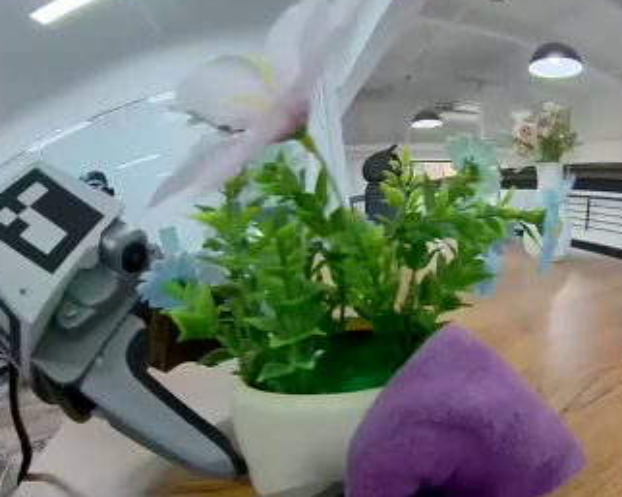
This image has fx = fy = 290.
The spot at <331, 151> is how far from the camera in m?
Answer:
About 3.32 m.
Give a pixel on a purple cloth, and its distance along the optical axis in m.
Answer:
<431, 430>, 0.08 m
